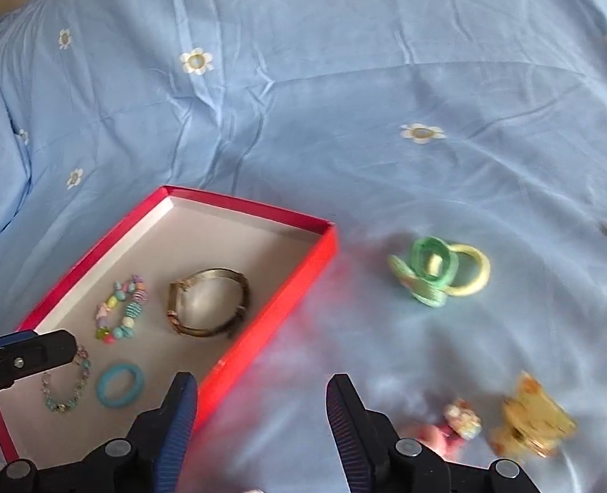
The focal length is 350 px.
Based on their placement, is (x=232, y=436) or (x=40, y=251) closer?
(x=232, y=436)

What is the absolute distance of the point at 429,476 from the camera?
62 millimetres

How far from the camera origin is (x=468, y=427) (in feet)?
0.478

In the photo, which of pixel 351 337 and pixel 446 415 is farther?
pixel 351 337

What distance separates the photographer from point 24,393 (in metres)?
0.219

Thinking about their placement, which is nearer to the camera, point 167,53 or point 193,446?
point 193,446

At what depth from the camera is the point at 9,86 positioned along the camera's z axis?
0.556 m

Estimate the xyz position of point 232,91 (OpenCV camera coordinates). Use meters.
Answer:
(-0.094, -0.222, 0.457)

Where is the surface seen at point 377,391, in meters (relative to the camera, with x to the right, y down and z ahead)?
(0.042, 0.078, 0.177)

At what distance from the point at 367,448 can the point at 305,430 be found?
108mm

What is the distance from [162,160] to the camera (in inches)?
19.18

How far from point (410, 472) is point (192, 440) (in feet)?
0.511

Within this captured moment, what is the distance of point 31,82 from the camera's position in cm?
53.9

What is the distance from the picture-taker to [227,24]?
1.417 ft

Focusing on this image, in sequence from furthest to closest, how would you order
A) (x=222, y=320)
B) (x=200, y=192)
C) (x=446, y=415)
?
1. (x=200, y=192)
2. (x=222, y=320)
3. (x=446, y=415)

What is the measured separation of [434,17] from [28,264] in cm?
65.5

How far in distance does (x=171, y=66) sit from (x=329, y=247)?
403mm

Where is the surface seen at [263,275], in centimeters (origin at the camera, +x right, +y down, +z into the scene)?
(-3.0, 2.2, 26.2)

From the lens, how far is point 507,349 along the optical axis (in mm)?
170

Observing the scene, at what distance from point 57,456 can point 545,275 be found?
363 mm

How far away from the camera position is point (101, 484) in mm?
51

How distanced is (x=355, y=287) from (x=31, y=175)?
2.639ft

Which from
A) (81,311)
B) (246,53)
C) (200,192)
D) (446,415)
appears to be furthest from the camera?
(246,53)
